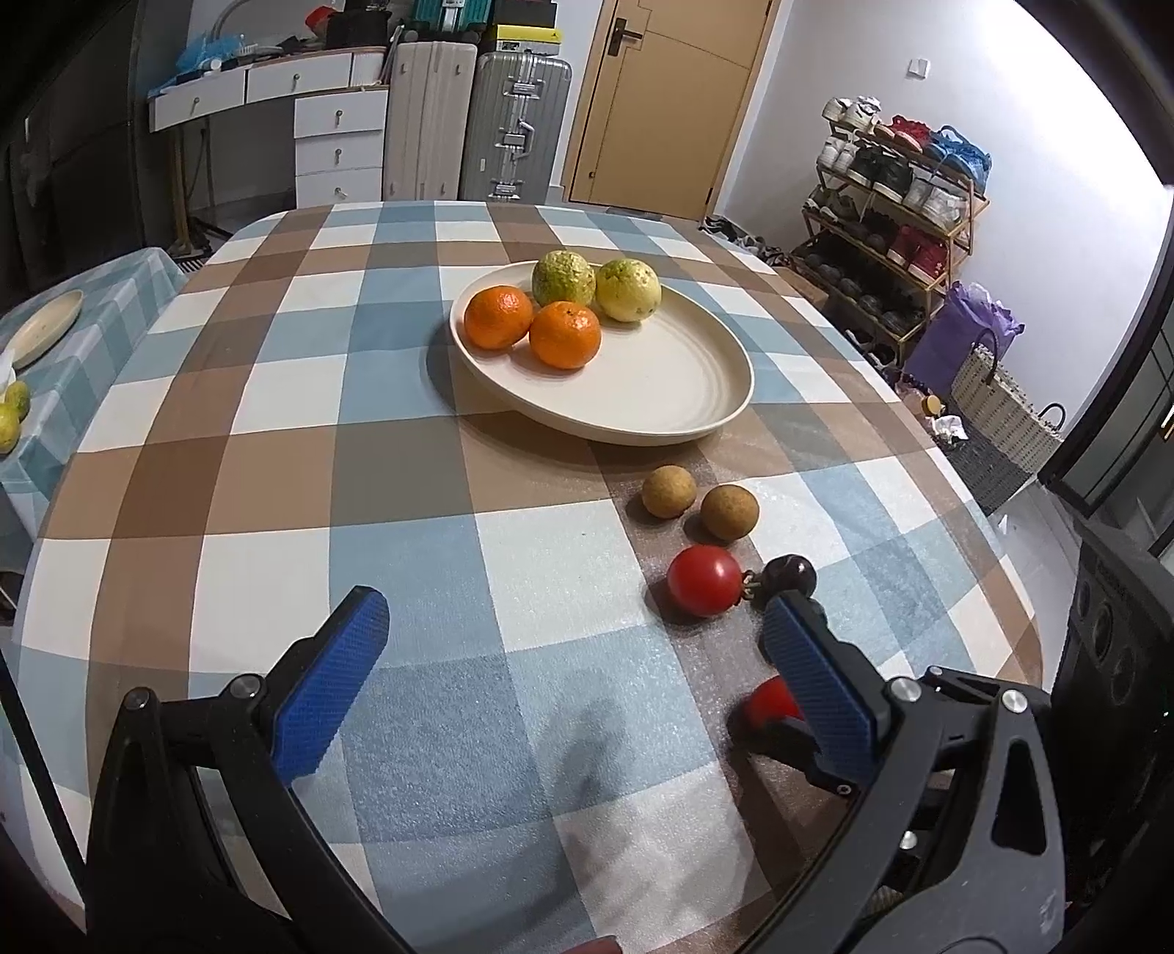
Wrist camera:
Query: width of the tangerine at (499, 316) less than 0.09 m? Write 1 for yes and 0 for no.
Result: 1
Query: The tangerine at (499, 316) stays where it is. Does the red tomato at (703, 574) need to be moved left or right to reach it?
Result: left
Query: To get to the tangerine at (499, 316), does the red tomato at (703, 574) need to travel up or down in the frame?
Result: up
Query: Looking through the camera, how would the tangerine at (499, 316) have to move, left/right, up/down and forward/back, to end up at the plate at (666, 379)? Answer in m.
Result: right by 0.101, then down by 0.027, then forward by 0.048
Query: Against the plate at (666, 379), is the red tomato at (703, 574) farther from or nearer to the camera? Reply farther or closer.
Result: closer
